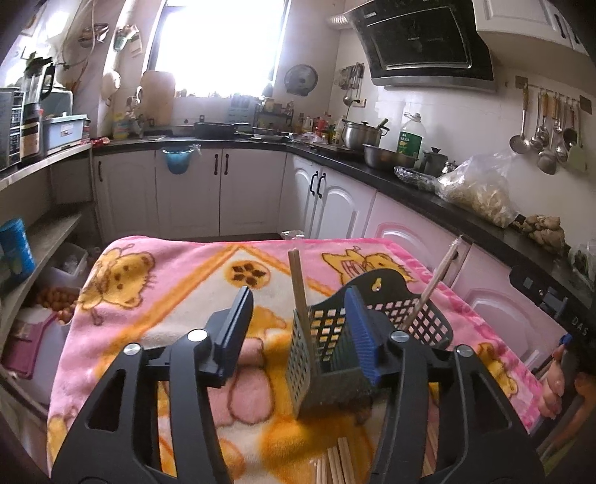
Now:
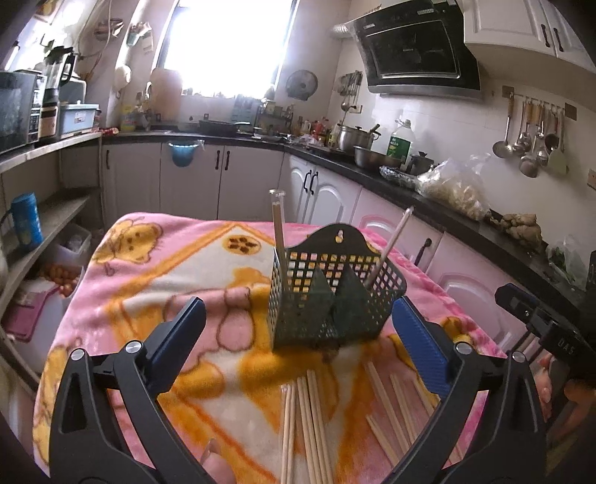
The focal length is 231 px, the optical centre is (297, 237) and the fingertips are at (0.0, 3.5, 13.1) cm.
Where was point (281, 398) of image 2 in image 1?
[311, 473]
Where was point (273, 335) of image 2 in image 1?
[298, 404]
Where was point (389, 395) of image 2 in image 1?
[426, 453]
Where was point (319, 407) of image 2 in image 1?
[353, 477]
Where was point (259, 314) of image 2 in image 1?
[276, 372]
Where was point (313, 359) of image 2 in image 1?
[343, 424]
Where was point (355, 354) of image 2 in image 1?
[391, 411]
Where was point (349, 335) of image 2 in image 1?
[383, 390]
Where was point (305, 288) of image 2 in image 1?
[331, 343]
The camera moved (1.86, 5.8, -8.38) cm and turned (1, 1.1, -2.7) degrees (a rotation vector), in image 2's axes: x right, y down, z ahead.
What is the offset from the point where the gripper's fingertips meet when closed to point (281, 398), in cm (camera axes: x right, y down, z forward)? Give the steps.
Match in image 1: (311, 473)
Lens distortion: too large to triangulate
Depth: about 22.1 cm
Right of the camera: about -1.9 cm
Down from the camera: about 18.8 cm
From the fingertips = (right, down, depth) - fingertips = (-1.9, 18.8, 22.1) - (0.0, 3.5, 13.1) = (-1.9, 15.3, 9.0) cm
Between the fingers? no
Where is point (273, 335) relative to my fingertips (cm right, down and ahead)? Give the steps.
Match in image 1: (298, 404)
Lens distortion: too large to triangulate
Depth: about 27.9 cm
Right of the camera: about -3.2 cm
Down from the camera: about 12.7 cm
From the fingertips = (right, down, depth) - fingertips = (-3.2, 12.7, 27.9) - (0.0, 3.5, 13.1) = (-3.2, 9.2, 14.8) cm
Between the fingers? no
